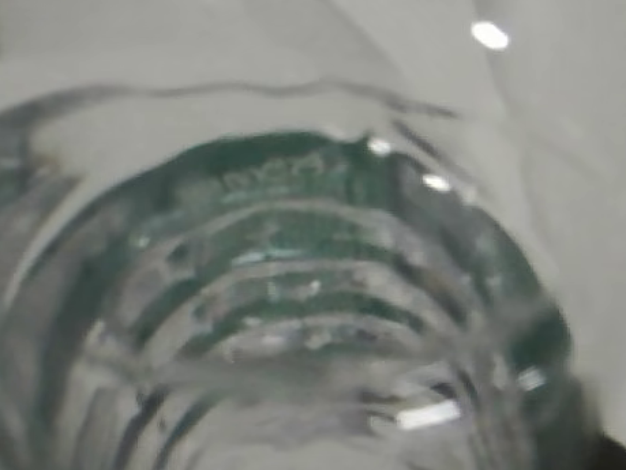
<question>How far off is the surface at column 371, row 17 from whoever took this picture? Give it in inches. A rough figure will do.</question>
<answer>Approx. 13in</answer>
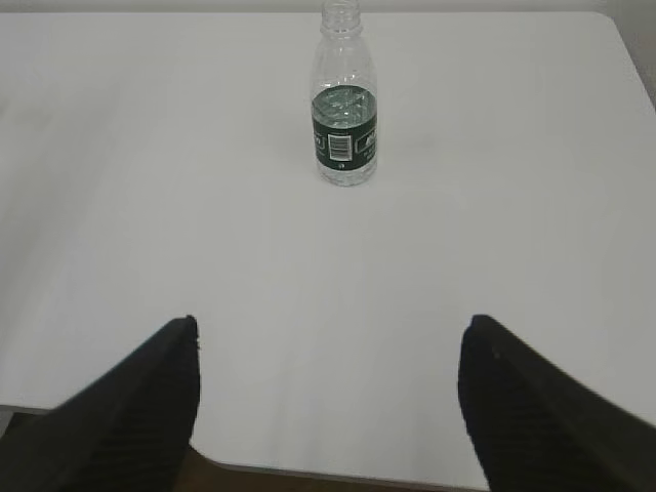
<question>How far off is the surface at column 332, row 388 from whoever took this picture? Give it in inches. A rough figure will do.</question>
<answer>Approx. 14in</answer>
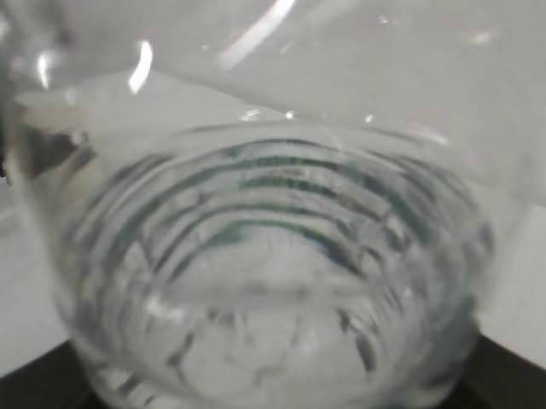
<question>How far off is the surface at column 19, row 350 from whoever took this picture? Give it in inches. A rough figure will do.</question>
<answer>Approx. 11in</answer>
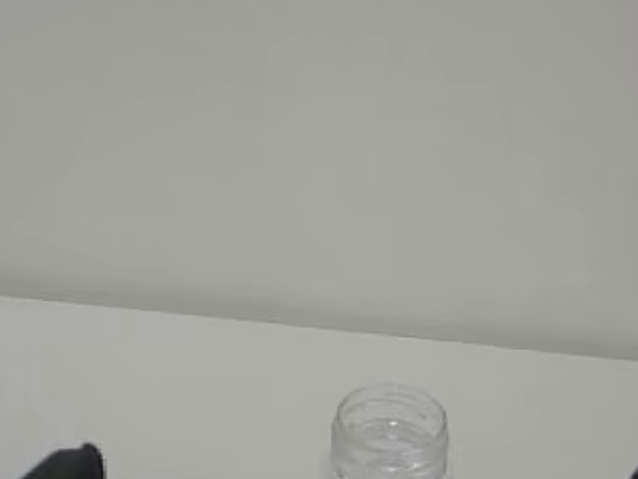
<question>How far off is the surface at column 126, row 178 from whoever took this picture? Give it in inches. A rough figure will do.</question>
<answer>Approx. 23in</answer>
